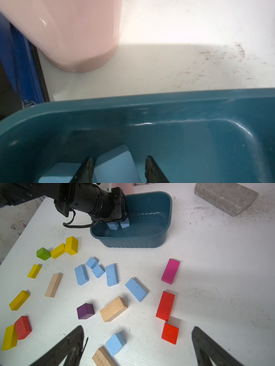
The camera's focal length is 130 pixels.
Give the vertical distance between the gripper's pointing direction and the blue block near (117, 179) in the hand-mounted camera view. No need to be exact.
Down by 8 mm.
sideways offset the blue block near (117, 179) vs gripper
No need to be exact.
Left by 2 mm.
